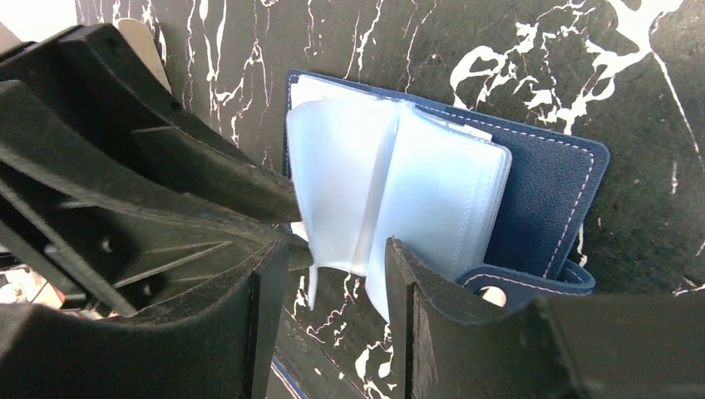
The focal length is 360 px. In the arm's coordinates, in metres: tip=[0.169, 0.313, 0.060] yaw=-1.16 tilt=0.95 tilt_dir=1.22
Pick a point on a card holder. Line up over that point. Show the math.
Card holder: pixel (559, 161)
Spot straight below the gripper: (359, 235)
Error right in the picture ≈ 0.069 m
Error up in the picture ≈ 0.038 m
Picture right, in the arm's axes = (cos(yaw), sin(yaw)) = (cos(-1.16), sin(-1.16)) = (0.399, -0.917)
Picture up, in the arm's axes = (-sin(yaw), cos(yaw)) = (0.917, 0.399)
Move = error right · picture right + error up · picture up = 0.069 · (0.399, -0.917) + 0.038 · (0.917, 0.399) = (0.062, -0.048) m
Goal = tip + move = (0.169, 0.313) + (0.062, -0.048) = (0.231, 0.265) m
Distance to move = √(0.062² + (-0.048)²) = 0.078 m
Lined up to begin with (within 0.02 m)? 0.078 ≥ 0.02, so no
